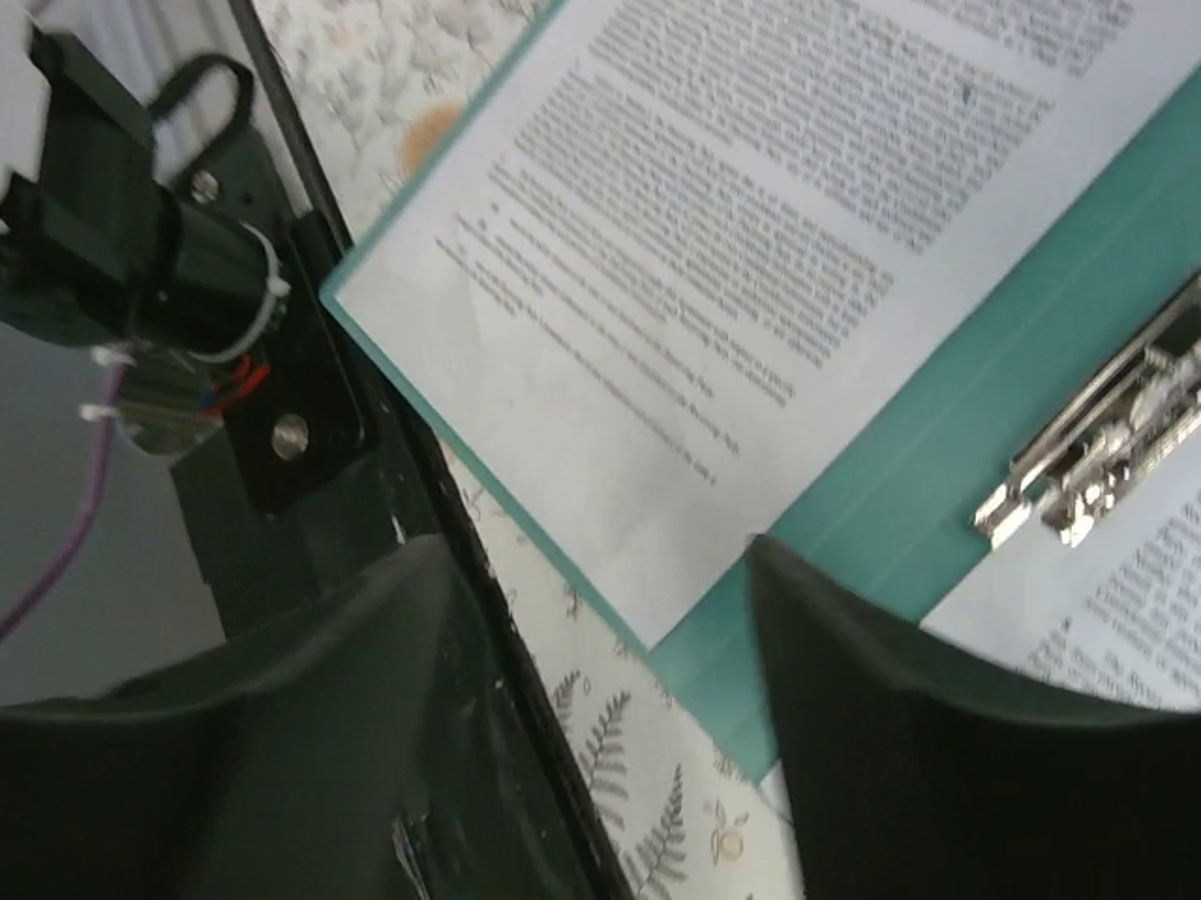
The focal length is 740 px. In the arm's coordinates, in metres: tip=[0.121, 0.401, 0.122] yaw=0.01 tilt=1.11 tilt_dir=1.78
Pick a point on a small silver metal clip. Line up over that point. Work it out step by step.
Small silver metal clip: pixel (1136, 411)
Where the gripper would land: (717, 574)
Offset right in the picture ≈ 0.122 m
Offset up in the picture ≈ 0.043 m
Picture right, in the arm's axes = (cos(yaw), sin(yaw)) = (cos(0.01), sin(0.01)) = (1.000, 0.010)
Picture up, in the arm's axes = (-sin(yaw), cos(yaw)) = (-0.010, 1.000)
Move = offset right × picture right + offset up × picture up = 0.122 × (1.000, 0.010) + 0.043 × (-0.010, 1.000) = (0.122, 0.044) m
Goal = tip + move = (0.121, 0.401) + (0.122, 0.044) = (0.243, 0.445) m
Length of the move = √(0.122² + 0.044²) = 0.130 m
Lined up to begin with (within 0.02 m)? 0.130 ≥ 0.02, so no
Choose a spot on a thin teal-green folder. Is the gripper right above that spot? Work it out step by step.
Thin teal-green folder: pixel (882, 520)
Where the gripper would land: (717, 574)
Offset right in the picture ≈ 0.053 m
Offset up in the picture ≈ 0.015 m
Picture right, in the arm's axes = (cos(yaw), sin(yaw)) = (cos(0.01), sin(0.01)) = (1.000, 0.010)
Picture up, in the arm's axes = (-sin(yaw), cos(yaw)) = (-0.010, 1.000)
Move = offset right × picture right + offset up × picture up = 0.053 × (1.000, 0.010) + 0.015 × (-0.010, 1.000) = (0.053, 0.016) m
Goal = tip + move = (0.121, 0.401) + (0.053, 0.016) = (0.174, 0.417) m
Length of the move = √(0.053² + 0.016²) = 0.055 m
Lined up (within 0.02 m)? 0.055 ≥ 0.02, so no
